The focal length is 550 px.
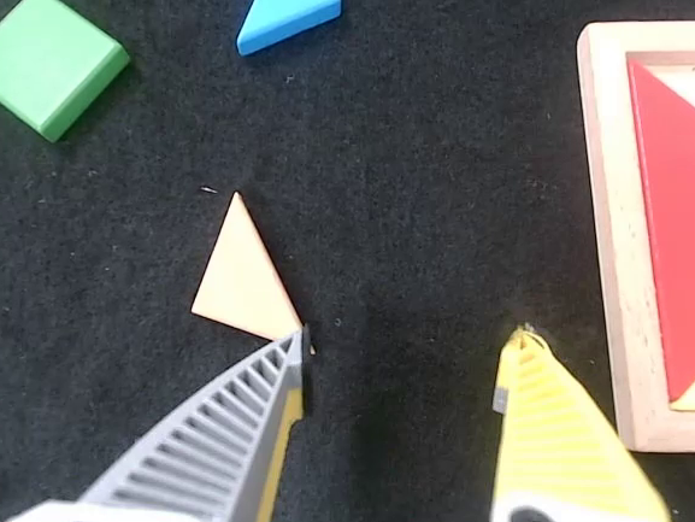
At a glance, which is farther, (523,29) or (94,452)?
(523,29)

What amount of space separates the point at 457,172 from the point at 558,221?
0.031m

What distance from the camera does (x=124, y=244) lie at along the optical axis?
0.155 m

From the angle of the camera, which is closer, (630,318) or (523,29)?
(630,318)

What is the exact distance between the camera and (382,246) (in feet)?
0.507

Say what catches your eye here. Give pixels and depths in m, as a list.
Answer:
- pale yellow triangle [243,276]: 0.145 m
- green square [47,59]: 0.158 m
- red triangle [687,211]: 0.149 m

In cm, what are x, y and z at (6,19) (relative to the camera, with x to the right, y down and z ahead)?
(-10.1, -7.1, 16.0)

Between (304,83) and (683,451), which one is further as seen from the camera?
(304,83)

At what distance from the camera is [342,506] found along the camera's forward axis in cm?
14.0

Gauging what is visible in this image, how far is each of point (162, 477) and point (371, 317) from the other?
0.078 m

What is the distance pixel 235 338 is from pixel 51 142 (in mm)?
81

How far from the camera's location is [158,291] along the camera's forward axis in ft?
0.499

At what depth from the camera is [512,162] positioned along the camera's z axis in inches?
6.29

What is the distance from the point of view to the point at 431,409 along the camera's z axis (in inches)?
5.72

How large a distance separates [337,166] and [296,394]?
0.071 meters

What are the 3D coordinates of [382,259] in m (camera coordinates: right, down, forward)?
(0.010, 0.000, 0.154)

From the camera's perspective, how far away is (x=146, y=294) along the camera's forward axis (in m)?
0.152

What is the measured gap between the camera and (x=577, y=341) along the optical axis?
0.149m
